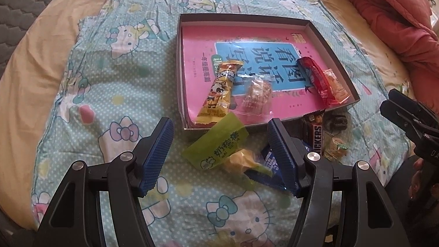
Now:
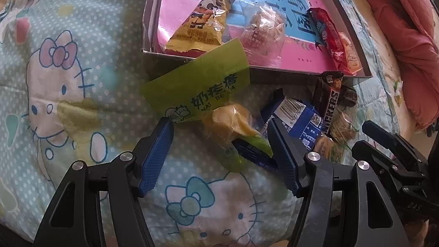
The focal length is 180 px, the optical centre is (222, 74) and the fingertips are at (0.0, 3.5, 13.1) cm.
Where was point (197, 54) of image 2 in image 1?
[214, 124]
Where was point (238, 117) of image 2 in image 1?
[245, 157]
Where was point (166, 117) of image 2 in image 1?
[202, 167]
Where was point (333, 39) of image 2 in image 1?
[318, 81]
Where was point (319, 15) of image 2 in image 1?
[306, 63]
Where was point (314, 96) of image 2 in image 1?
[302, 132]
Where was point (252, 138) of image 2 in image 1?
[258, 168]
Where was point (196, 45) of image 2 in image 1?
[213, 119]
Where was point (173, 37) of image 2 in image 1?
[199, 115]
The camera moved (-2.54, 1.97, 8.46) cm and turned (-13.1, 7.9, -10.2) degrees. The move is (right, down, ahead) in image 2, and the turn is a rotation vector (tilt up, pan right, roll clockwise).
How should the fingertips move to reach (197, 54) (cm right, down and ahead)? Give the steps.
Same point in image 1: (214, 124)
Lens distortion: too large to triangulate
Depth ~ 12.1 cm
Right of the camera = (x - centre x) * depth / focal length = (197 - 222) * 12.1 / 180 = -1.7 cm
Down from the camera = (y - centre y) * depth / focal length = (54 - 74) * 12.1 / 180 = -1.3 cm
Offset = (right, down, depth) - fingertips = (-1.7, -1.3, 12.1) - (0.0, 3.5, 13.1) = (-1.7, -4.8, -1.0) cm
Would the fingertips close on that exact spot? no
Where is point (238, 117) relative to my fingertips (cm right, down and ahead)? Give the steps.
Same point in image 1: (245, 157)
Lens distortion: small
Corrected for the turn = (245, 157) rotated by (13.1, -7.9, 10.2) degrees = (209, 111)
Shift in x = 209 - 238 = -29 px
Pixels from centre = 209 - 222 = -13 px
Depth = (focal length * move right - pixels from centre * move ahead) / shift = (180 * (-2.54) - (-13) * 8.46) / (-29) = (-457.2 - (-109.98)) / (-29) = -347.22 / (-29) = 12.0 cm
Right of the camera = (x - centre x) * depth / focal length = (238 - 222) * 12.0 / 180 = 1.1 cm
Down from the camera = (y - centre y) * depth / focal length = (117 - 74) * 12.0 / 180 = 2.9 cm
Offset = (right, down, depth) - fingertips = (1.1, 2.9, 12.0) - (0.0, 3.5, 13.1) = (1.1, -0.6, -1.1) cm
Would the fingertips close on that exact spot? yes
